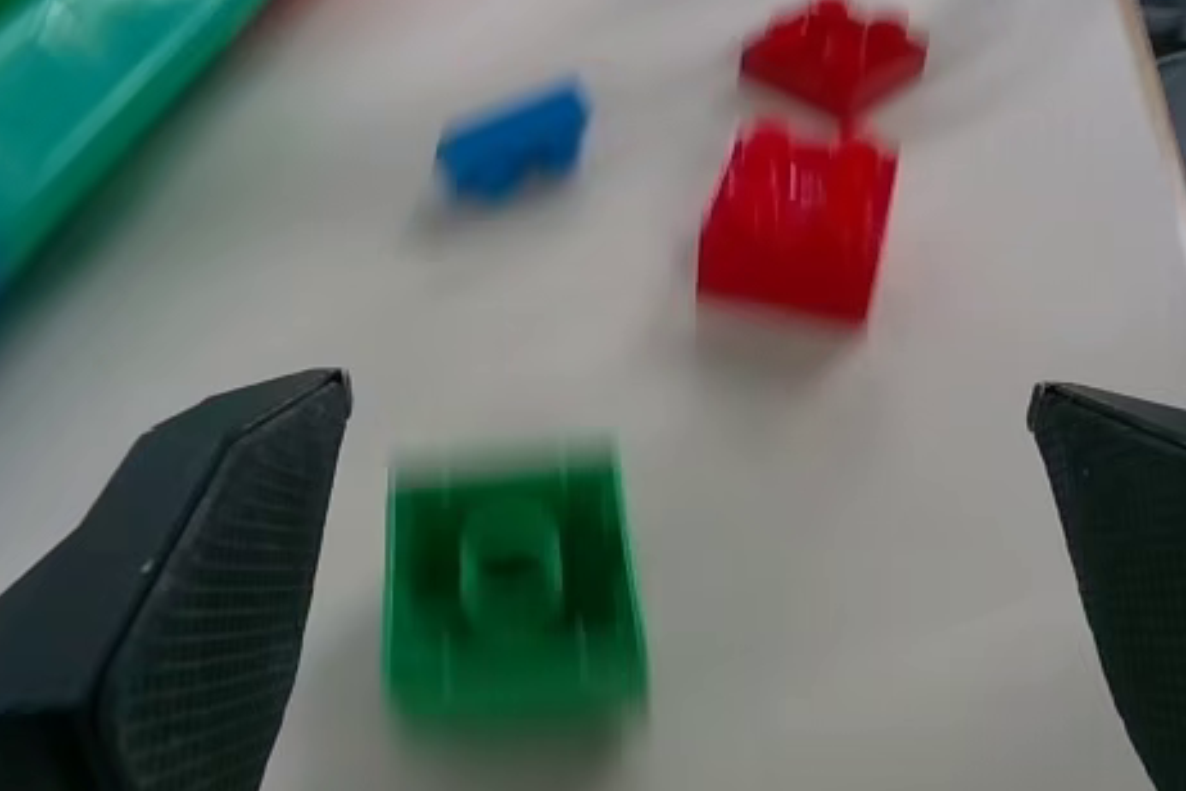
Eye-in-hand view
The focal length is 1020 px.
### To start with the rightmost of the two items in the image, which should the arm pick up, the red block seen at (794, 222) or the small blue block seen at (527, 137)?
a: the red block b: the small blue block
a: the red block

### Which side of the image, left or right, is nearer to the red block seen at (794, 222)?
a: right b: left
a: right

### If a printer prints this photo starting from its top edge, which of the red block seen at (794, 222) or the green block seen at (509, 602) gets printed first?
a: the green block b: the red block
b: the red block

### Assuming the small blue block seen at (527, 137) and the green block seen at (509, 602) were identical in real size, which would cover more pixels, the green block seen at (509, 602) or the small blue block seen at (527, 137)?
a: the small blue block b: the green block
b: the green block

